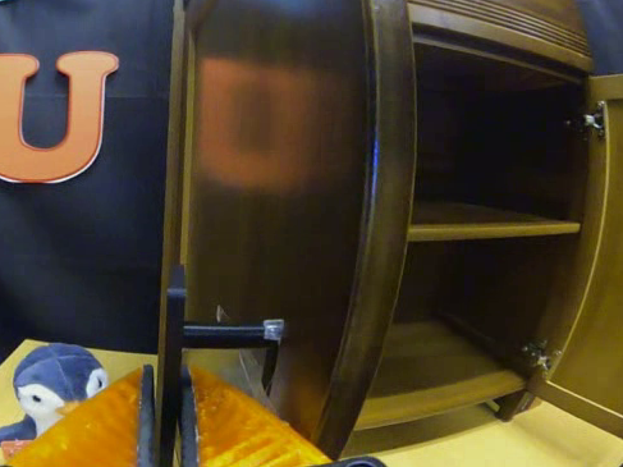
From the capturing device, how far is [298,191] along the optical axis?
5.69 inches

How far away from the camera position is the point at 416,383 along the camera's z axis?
0.57 meters

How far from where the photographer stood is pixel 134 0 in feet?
2.01

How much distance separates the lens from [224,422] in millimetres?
101

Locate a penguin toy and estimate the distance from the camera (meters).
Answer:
(50, 383), 0.291 meters

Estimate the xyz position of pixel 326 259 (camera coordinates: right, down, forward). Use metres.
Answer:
(0.005, 0.009, 0.126)

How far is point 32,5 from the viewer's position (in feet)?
1.75

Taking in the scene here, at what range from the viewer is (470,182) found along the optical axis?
29.25 inches

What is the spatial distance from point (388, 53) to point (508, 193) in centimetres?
62.0

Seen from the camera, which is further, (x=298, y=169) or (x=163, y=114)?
(x=163, y=114)

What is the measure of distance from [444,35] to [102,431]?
42.9 cm

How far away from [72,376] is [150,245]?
17.64 inches

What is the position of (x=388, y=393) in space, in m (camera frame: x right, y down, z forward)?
(0.124, 0.251, 0.536)

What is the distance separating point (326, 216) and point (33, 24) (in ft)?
2.61

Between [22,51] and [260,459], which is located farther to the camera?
[22,51]

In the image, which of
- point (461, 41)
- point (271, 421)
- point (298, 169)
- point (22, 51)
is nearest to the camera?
point (271, 421)

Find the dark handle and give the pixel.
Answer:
(178, 348)

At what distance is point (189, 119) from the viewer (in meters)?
0.30

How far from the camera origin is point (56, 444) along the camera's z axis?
0.246ft
